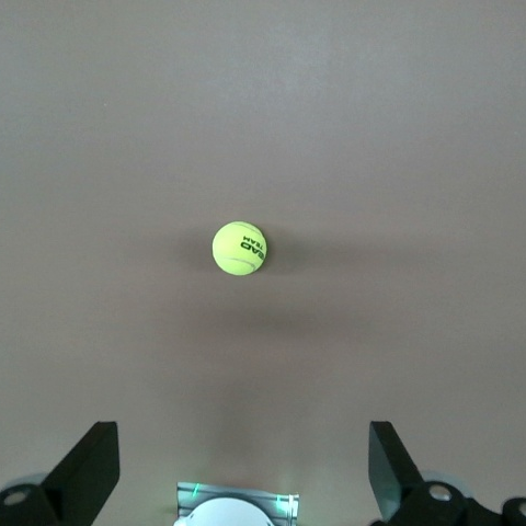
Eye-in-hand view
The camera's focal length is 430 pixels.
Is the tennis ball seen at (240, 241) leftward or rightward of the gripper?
Left, that's it.

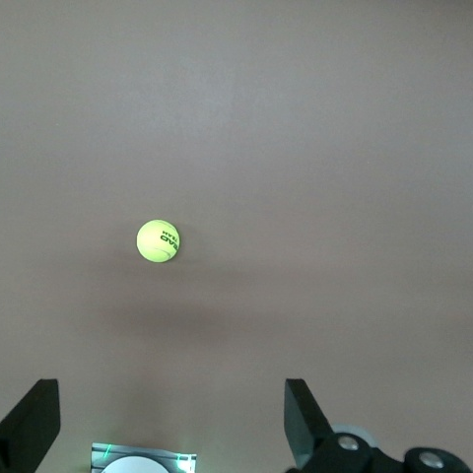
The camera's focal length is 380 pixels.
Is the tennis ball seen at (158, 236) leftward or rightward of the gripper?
Left, that's it.

